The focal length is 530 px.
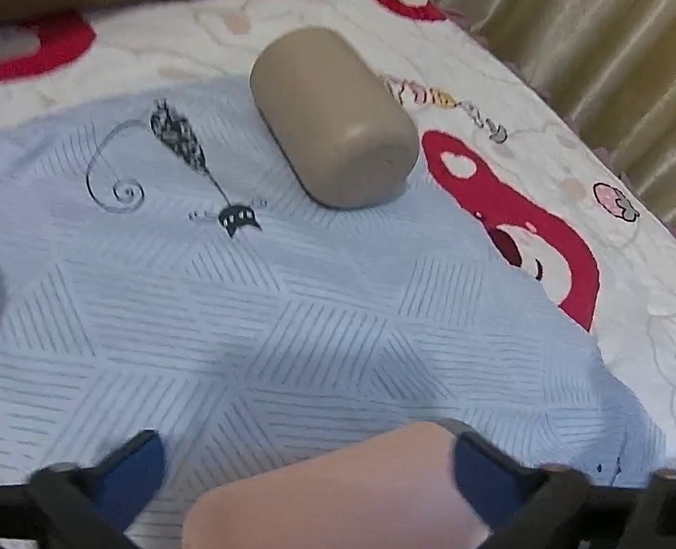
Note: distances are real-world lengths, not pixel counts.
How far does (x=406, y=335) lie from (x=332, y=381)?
2.29 inches

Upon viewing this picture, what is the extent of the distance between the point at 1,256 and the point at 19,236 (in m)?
0.015

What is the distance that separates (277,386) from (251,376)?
0.013 m

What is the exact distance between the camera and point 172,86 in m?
0.334

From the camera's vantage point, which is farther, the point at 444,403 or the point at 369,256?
the point at 369,256

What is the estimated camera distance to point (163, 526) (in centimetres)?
17.8

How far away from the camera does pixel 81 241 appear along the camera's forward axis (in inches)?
9.34

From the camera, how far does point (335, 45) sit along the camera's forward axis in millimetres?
312

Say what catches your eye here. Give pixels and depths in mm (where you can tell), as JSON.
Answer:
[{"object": "tan cup", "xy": [334, 121], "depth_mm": 283}, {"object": "pink cup", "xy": [334, 515]}]

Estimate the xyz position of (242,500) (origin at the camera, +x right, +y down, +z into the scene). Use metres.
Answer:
(-0.031, 0.074, 0.160)

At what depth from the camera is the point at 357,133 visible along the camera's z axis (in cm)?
28.0

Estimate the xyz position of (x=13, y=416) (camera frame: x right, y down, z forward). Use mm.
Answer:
(-130, 55, 175)

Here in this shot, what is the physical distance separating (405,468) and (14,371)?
0.164 meters

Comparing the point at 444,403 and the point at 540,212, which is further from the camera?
the point at 540,212

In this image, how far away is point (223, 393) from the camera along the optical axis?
0.224 metres

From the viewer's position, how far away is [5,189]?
9.24 inches

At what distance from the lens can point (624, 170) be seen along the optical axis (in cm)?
82.5

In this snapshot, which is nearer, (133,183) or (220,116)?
(133,183)
